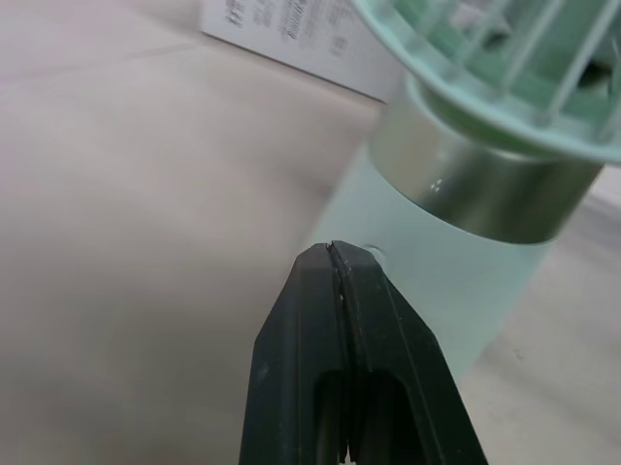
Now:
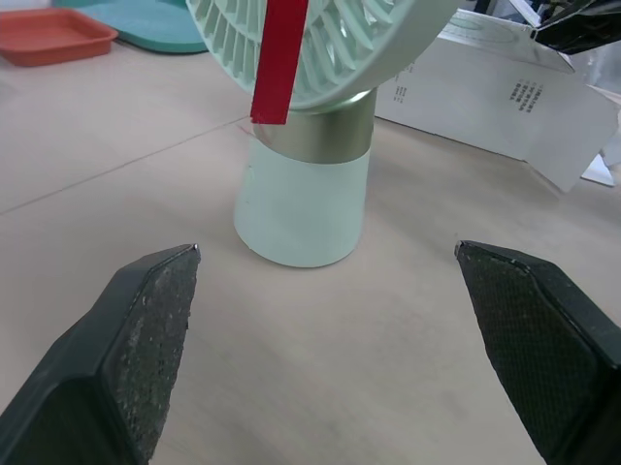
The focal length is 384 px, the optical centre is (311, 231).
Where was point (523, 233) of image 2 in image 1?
hidden
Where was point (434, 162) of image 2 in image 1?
[376, 123]
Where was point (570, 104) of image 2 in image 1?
hidden
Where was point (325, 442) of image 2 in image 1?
out of view
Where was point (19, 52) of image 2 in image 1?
out of view
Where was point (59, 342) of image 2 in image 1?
on the gripper
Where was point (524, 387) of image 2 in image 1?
on the gripper
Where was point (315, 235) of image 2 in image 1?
moved
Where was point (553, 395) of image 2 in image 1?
on the gripper
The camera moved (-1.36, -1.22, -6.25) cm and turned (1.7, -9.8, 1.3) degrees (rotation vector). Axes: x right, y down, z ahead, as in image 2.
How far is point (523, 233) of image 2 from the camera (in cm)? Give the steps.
Match in image 1: hidden, so can't triangulate
Depth by eye ≈ 27.1 cm
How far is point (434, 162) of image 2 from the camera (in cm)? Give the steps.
Match in image 1: (376, 123)
Lens distortion: small
With the camera's turn undone = (376, 123) rotated by (-1.7, 9.8, -1.3) degrees = (443, 128)
Parallax in y = 128 − 162 = -34 px
Pixels from centre = 128 − 231 = -103 px
Depth = (focal length × move down − pixels from centre × move ahead) ÷ parallax = (384 × (-1.22) − (-103) × (-6.25)) ÷ (-34) = (-468.48 − 643.75) ÷ (-34) = -1112.23 ÷ (-34) = 32.7 cm
